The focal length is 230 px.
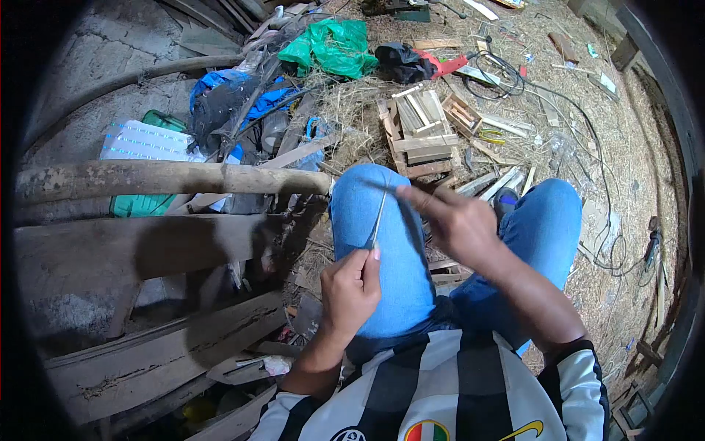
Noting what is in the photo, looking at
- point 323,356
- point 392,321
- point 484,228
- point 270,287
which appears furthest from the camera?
point 270,287

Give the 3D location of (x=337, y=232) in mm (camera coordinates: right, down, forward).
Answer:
(-36, 9, 356)

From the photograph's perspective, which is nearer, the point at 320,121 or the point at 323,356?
the point at 323,356

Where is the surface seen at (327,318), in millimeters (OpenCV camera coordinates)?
(-47, 127, 295)

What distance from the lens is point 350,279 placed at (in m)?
0.271

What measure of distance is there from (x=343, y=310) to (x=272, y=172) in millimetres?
487

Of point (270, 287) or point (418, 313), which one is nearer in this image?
point (418, 313)

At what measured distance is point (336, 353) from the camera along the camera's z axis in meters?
0.302

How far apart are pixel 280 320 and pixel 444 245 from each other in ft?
2.940

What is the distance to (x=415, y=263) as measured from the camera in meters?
0.354

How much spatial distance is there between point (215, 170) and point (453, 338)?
0.632 meters

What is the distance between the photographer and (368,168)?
13.46 inches

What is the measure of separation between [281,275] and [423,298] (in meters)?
0.715

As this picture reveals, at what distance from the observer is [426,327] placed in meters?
0.408

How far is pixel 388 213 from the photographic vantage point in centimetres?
31.4

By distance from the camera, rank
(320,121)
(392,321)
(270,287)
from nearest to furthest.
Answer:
(392,321) → (320,121) → (270,287)

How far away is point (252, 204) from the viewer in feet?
2.832

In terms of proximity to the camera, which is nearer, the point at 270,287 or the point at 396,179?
the point at 396,179

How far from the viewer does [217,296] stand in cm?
77.0

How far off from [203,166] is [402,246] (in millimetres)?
502

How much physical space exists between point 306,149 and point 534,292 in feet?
2.478

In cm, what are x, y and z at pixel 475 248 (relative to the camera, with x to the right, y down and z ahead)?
(14.4, 2.7, 26.0)

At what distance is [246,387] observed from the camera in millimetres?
922
